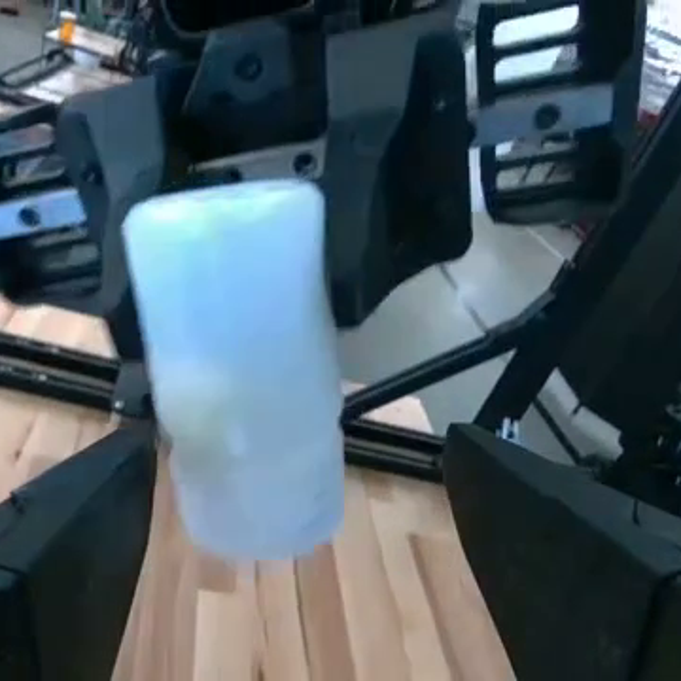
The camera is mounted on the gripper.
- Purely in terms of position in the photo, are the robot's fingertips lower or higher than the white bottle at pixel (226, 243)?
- lower
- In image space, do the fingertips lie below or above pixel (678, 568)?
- above
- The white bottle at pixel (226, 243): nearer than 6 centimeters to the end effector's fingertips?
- yep
